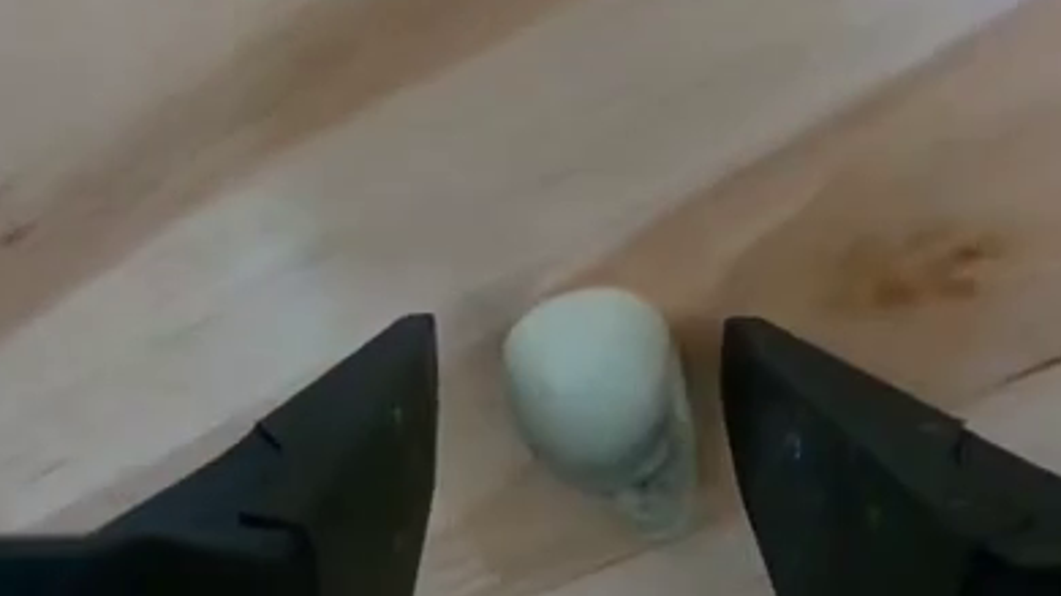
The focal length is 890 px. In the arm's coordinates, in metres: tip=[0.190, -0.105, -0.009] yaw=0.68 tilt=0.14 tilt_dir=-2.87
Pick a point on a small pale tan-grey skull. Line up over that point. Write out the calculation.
Small pale tan-grey skull: at (602, 393)
Spot straight below the gripper: (584, 355)
Error right in the picture ≈ 0.002 m
Error up in the picture ≈ -0.002 m
Picture right, in the arm's axes = (cos(yaw), sin(yaw)) = (cos(0.68), sin(0.68)) = (0.778, 0.629)
Picture up, in the arm's axes = (-sin(yaw), cos(yaw)) = (-0.629, 0.778)
Move = error right × picture right + error up × picture up = 0.002 × (0.778, 0.629) + (-0.002) × (-0.629, 0.778) = (0.003, 0.000) m
Target = tip + move = (0.190, -0.105) + (0.003, 0.000) = (0.193, -0.105) m
Distance to move = √(0.003² + 0.000²) = 0.003 m
Already lined up (within 0.02 m)? 0.003 < 0.02, so yes
